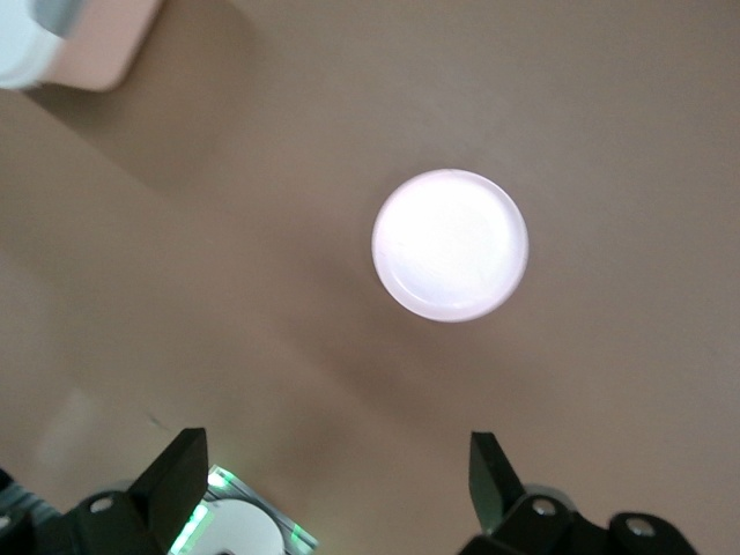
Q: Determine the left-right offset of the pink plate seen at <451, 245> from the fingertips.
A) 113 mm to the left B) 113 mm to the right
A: B
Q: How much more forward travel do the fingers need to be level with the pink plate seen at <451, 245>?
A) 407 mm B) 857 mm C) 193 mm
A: A
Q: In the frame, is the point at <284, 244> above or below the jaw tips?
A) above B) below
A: A
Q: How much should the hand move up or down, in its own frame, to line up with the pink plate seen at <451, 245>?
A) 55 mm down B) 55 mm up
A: B
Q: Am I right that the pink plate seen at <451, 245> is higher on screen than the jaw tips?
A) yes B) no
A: A
